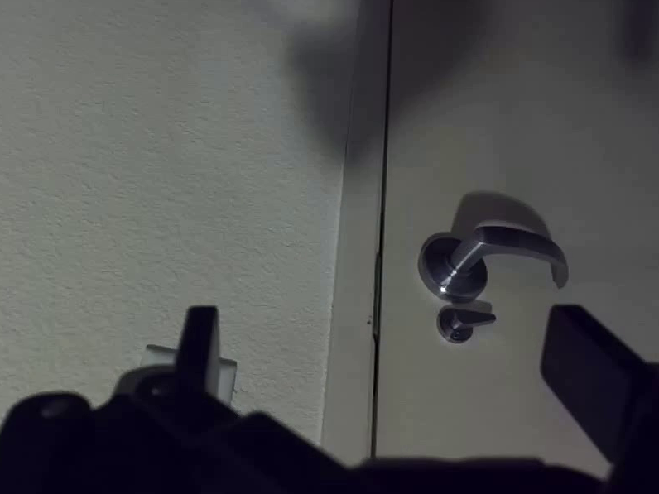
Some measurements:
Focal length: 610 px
Can you tell me which is farther away, the spot at pixel column 613, row 289 or the wall at column 69, row 176?
Answer: the spot at pixel column 613, row 289
Compared with the lever handle at column 507, row 242, is the spot at pixel column 552, row 340 closer to the camera? Return a boolean.
Answer: true
How far is the spot at pixel column 232, row 139 from where the picture was taken?
Answer: ~61.9 cm
how far the wall at column 69, row 176 from the lever handle at column 507, row 242
Answer: ~40.6 cm
The spot at pixel column 423, row 61 and the spot at pixel column 455, row 342: which of them is farther from the lens?
Answer: the spot at pixel column 423, row 61
